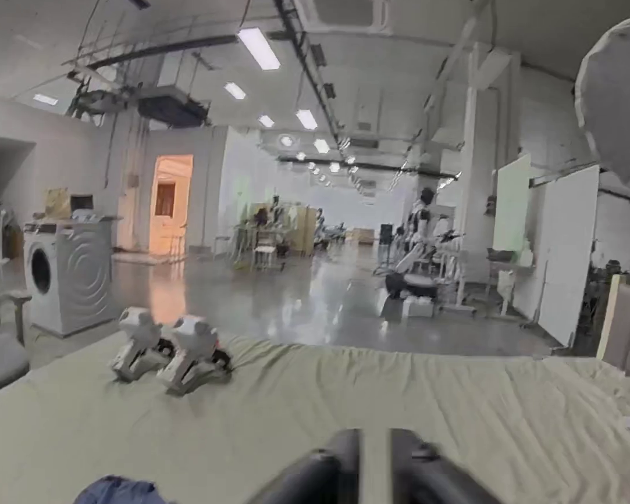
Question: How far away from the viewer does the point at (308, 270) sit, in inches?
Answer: 251.2 in

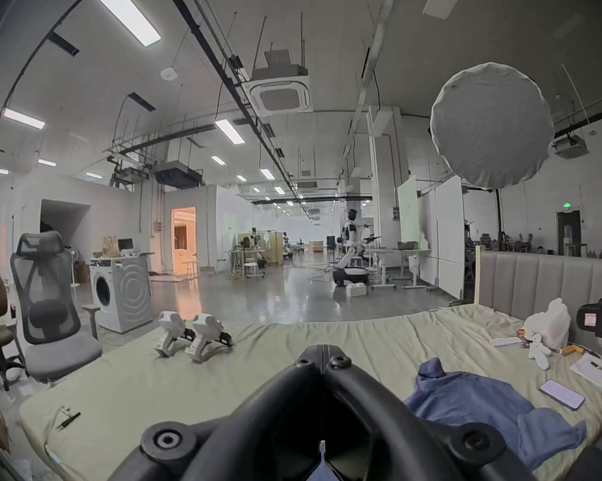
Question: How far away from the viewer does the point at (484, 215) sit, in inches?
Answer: 299.0 in

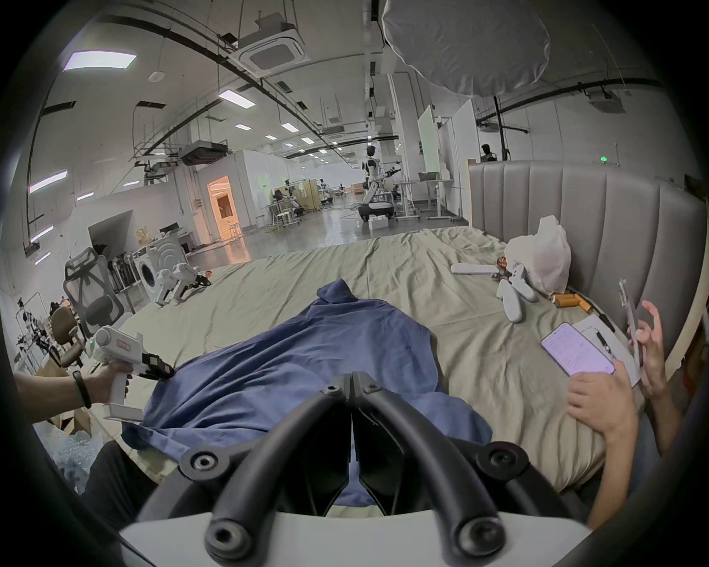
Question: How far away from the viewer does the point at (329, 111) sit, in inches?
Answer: 238.7 in

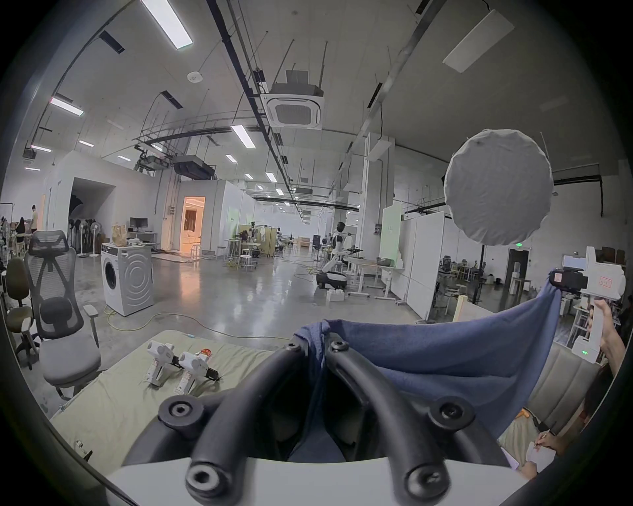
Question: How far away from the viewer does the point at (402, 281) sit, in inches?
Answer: 147.4 in

